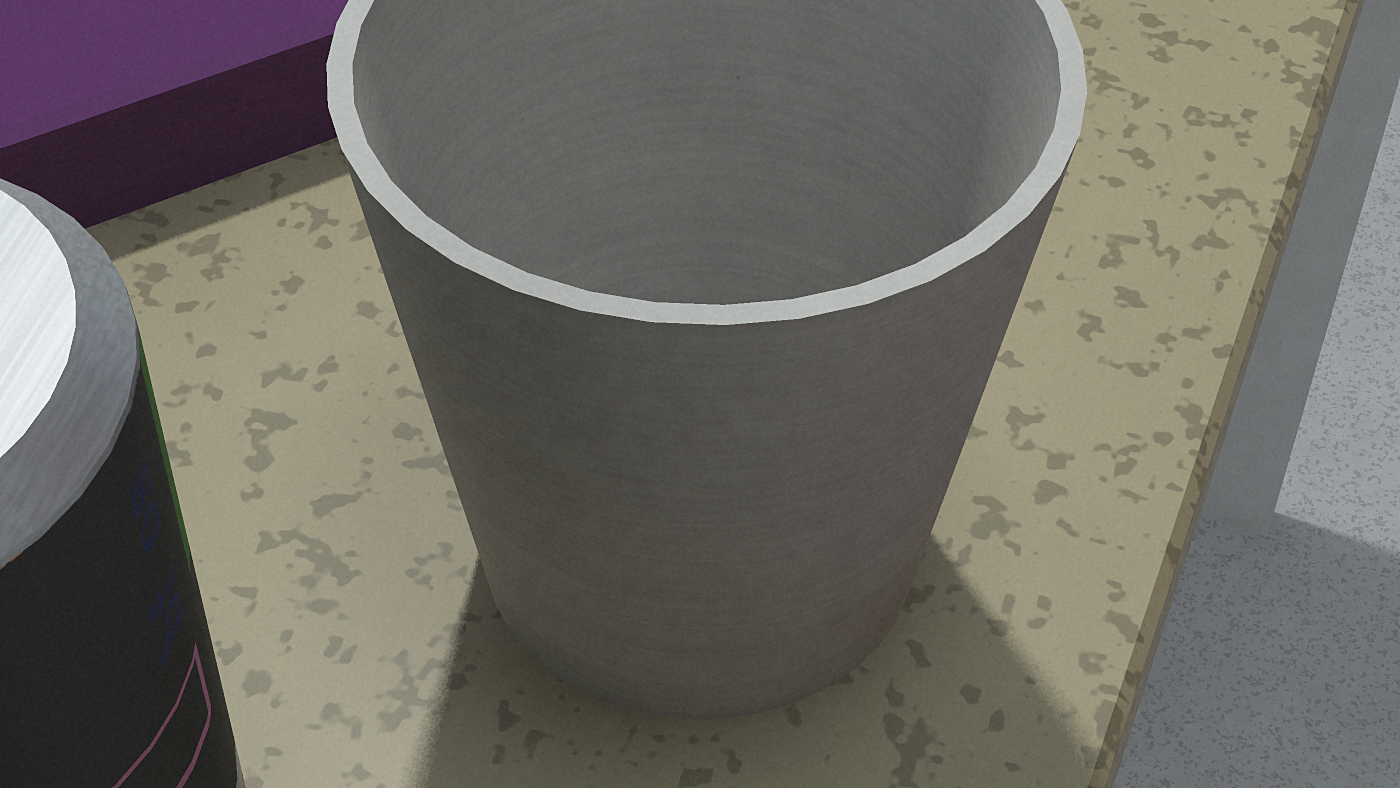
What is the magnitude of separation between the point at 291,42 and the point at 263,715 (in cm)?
12.1

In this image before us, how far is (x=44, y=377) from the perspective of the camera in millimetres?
178

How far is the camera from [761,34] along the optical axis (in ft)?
1.049

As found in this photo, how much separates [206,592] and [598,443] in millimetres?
92

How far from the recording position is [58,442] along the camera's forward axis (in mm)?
176

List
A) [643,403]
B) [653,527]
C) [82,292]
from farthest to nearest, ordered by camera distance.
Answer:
[653,527] → [643,403] → [82,292]

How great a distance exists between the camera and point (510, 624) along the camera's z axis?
327mm

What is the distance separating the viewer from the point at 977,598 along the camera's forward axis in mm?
335

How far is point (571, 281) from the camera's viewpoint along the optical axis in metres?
0.339

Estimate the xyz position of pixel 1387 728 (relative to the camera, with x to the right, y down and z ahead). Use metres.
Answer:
(0.384, 0.187, 1.313)

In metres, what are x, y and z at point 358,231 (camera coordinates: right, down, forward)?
(-0.056, -0.027, 0.386)

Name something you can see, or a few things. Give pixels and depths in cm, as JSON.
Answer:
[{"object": "cup", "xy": [716, 179], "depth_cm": 33.5}]

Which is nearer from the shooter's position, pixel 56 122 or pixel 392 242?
pixel 392 242

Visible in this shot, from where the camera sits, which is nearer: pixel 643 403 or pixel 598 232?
pixel 643 403

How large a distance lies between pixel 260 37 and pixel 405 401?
9.1cm

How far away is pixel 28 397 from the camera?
0.581 ft

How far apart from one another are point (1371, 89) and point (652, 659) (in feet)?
3.081

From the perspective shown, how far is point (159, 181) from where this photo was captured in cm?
38.8
